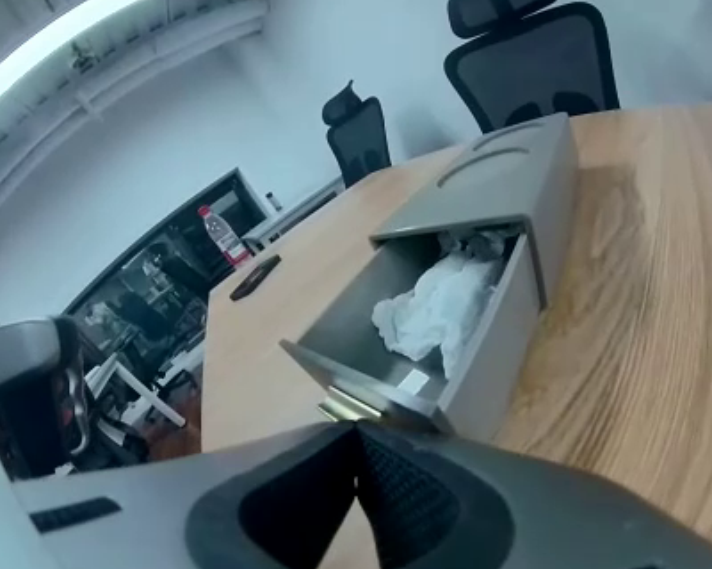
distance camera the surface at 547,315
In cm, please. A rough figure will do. About 14 cm
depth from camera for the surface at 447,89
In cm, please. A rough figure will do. About 132 cm
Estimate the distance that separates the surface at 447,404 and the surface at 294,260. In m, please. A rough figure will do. About 0.52 m
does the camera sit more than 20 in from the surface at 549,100 Yes
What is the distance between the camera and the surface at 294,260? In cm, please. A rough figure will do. About 57 cm
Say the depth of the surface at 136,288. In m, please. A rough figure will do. About 2.35 m
